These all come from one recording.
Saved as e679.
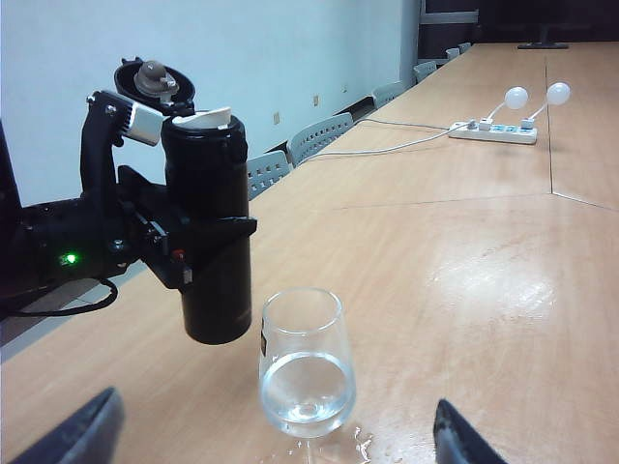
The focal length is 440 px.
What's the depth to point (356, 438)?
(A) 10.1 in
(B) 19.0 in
B
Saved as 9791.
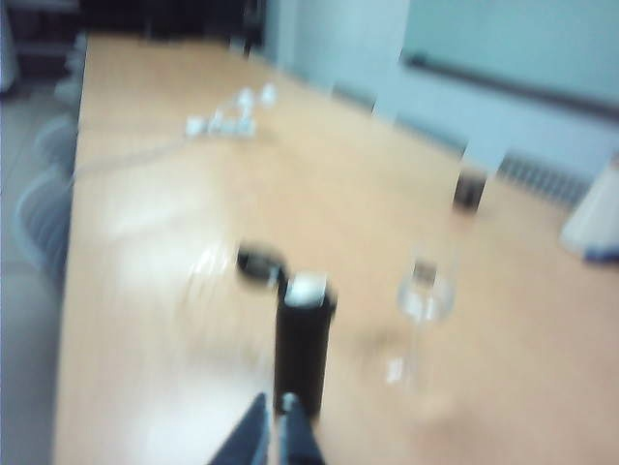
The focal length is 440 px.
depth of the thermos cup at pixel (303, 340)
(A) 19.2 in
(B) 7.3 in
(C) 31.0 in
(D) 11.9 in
A
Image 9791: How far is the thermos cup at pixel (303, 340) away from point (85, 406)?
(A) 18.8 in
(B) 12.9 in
B
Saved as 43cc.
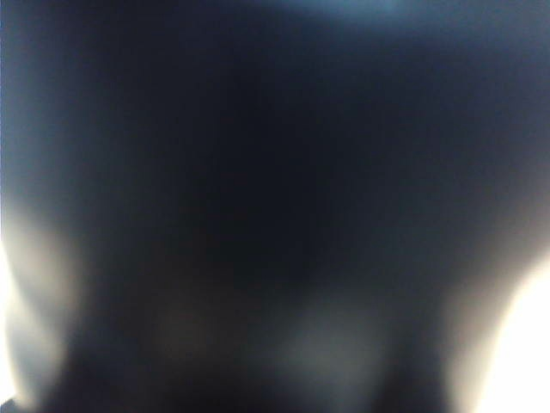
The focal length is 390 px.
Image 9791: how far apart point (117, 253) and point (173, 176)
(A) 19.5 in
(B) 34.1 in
A
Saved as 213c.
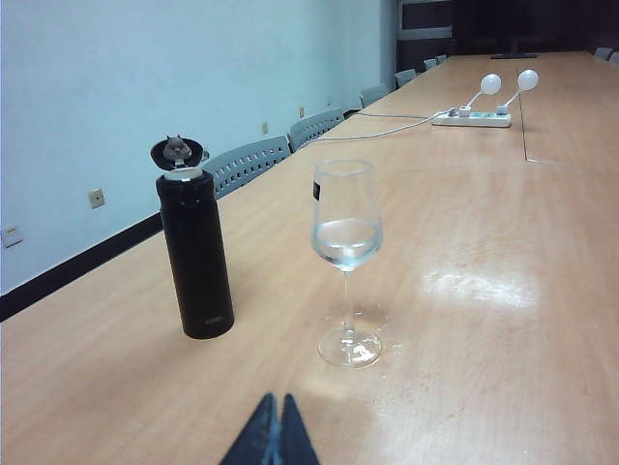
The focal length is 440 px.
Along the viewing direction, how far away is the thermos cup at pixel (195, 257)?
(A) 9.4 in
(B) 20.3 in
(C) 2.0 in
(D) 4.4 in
B
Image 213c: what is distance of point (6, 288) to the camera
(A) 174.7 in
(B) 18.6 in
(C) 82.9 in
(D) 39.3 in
C
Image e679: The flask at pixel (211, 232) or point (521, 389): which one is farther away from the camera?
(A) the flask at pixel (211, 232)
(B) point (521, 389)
B
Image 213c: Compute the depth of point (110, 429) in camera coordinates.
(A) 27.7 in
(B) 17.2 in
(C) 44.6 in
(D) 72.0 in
B
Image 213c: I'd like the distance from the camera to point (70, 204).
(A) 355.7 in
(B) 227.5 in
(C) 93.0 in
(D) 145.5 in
C
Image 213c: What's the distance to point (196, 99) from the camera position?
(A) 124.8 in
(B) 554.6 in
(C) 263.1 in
A
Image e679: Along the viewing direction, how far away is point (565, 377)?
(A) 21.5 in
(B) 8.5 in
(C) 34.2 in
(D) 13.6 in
A
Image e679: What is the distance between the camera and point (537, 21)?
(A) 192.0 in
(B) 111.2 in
A
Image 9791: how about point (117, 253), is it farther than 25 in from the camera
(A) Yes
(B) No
A
